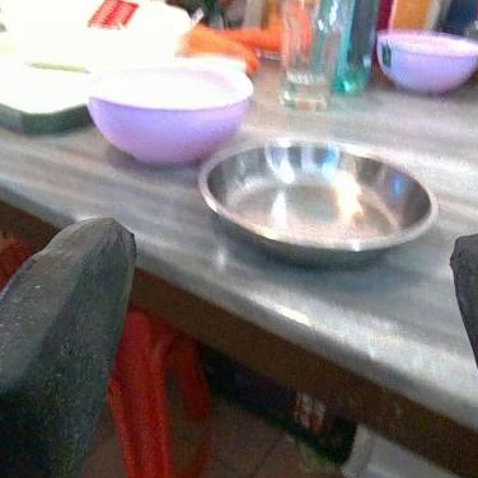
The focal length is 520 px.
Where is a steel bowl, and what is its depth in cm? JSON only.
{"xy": [317, 196], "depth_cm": 37.8}
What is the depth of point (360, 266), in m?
0.309
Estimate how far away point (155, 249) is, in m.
0.315
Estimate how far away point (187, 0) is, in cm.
84.5
